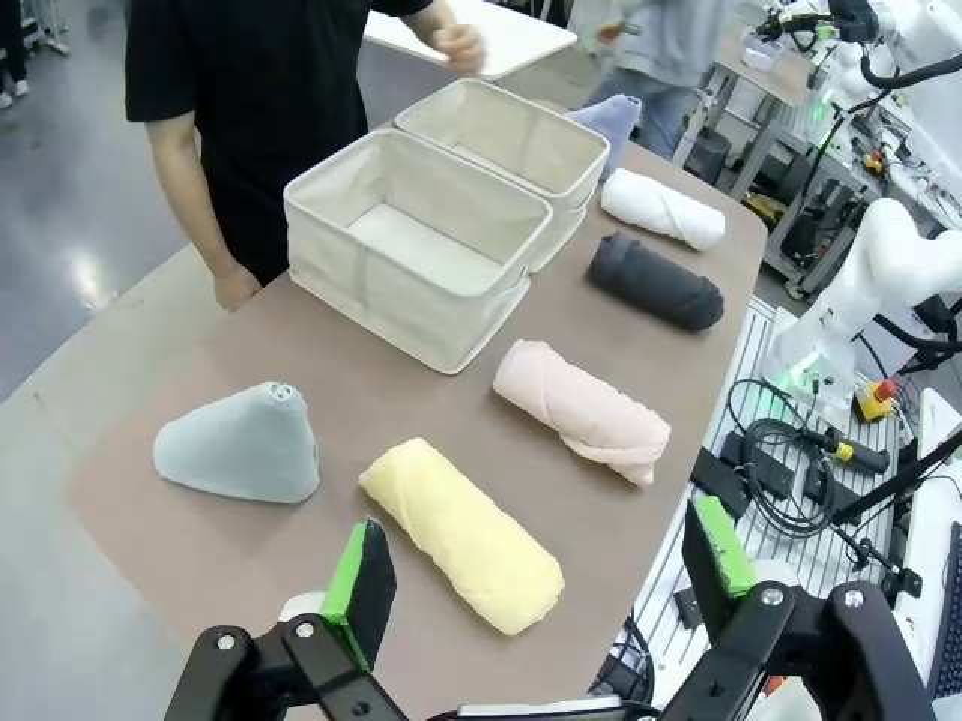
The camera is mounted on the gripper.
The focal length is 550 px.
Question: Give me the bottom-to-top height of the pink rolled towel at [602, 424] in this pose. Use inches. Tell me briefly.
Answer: I'd say 2.9 inches.

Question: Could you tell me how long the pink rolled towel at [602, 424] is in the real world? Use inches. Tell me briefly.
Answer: Probably 8.1 inches.

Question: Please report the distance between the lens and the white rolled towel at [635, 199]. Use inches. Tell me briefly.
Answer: 33.9 inches, roughly.

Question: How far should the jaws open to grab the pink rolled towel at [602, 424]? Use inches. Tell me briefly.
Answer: Approximately 3.2 inches.

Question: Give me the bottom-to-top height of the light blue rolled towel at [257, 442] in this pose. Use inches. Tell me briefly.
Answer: It stands 6.1 inches high.

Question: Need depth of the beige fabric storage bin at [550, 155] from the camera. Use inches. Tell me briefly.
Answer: I'd say 33.8 inches.

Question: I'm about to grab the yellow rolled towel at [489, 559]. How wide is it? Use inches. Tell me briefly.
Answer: 3.1 inches

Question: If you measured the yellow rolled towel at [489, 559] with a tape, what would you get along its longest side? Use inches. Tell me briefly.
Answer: My estimate is 8.3 inches.

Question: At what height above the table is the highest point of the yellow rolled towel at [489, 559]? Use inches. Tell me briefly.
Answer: Its top is 2.8 inches up.

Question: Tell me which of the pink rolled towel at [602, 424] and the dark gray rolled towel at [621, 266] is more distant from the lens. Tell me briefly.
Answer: The dark gray rolled towel.

